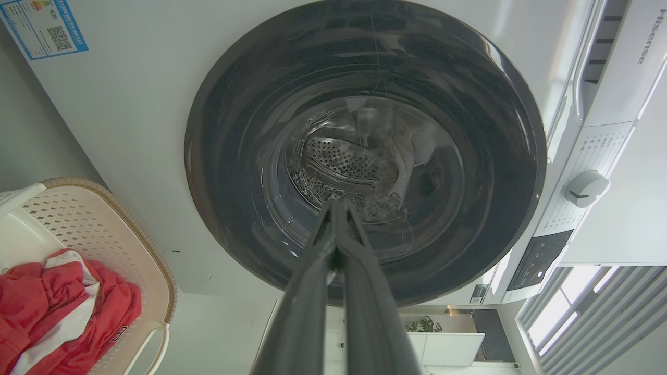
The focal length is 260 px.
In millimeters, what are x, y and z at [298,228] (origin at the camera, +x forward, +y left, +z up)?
(465, 65, -53)

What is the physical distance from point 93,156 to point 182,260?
255 mm

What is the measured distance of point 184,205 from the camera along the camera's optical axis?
0.45m

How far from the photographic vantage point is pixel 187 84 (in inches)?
13.18

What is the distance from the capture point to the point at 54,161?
0.40m

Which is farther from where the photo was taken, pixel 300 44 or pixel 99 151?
pixel 99 151

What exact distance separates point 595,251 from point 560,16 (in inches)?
17.20

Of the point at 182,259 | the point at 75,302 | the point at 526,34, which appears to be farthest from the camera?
the point at 182,259

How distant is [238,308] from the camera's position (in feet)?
3.43

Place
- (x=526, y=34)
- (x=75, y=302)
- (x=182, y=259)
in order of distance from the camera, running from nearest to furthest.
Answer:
(x=526, y=34), (x=75, y=302), (x=182, y=259)

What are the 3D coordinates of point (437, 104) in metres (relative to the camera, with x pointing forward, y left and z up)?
(0.293, -0.120, 0.111)

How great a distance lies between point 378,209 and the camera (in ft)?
1.44

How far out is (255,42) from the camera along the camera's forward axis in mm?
278

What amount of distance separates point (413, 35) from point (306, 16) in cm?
11.1

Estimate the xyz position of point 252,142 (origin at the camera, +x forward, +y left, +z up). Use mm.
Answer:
(361, 115, 82)

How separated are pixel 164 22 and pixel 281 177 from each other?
0.24m

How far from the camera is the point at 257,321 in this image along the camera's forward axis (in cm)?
122.3

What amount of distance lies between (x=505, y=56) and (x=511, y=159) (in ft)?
0.38

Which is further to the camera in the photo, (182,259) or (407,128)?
(182,259)

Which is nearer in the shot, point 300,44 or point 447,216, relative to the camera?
point 300,44

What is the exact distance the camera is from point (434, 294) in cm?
45.0

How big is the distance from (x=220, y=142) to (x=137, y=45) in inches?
6.27

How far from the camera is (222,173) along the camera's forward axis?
0.38m
